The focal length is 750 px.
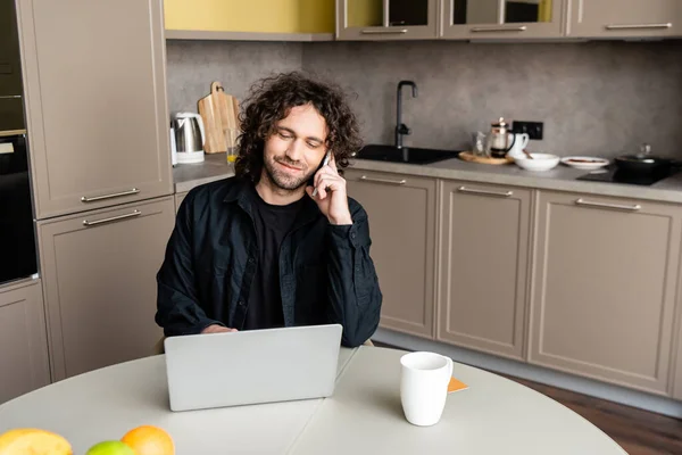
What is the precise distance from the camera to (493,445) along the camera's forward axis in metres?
1.21

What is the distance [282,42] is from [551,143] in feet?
5.21

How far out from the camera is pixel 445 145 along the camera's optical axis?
3881 mm

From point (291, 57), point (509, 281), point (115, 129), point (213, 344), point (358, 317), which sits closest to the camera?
point (213, 344)

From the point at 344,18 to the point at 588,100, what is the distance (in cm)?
125

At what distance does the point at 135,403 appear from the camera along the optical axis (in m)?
1.35

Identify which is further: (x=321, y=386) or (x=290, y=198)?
(x=290, y=198)

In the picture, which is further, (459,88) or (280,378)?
(459,88)

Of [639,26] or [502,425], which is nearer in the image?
[502,425]

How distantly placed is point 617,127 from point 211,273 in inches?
89.3

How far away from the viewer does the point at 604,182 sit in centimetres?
292

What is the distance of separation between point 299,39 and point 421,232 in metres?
1.21

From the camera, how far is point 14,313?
242 cm

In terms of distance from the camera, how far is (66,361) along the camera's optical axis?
8.59 feet

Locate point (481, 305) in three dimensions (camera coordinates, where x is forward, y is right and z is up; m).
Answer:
(3.36, 0.63, -0.35)

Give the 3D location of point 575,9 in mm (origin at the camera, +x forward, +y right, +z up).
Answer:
(3049, 960, 890)

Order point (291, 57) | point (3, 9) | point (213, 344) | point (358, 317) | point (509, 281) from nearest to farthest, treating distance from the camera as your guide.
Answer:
point (213, 344) → point (358, 317) → point (3, 9) → point (509, 281) → point (291, 57)

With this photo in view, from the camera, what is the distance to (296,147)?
1.82 meters

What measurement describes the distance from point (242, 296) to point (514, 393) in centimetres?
73

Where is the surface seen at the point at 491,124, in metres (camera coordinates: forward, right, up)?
(3.56, 0.72, 0.49)

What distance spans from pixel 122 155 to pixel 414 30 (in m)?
1.52

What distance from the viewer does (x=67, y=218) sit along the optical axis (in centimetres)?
256

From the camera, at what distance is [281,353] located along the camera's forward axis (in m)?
1.27
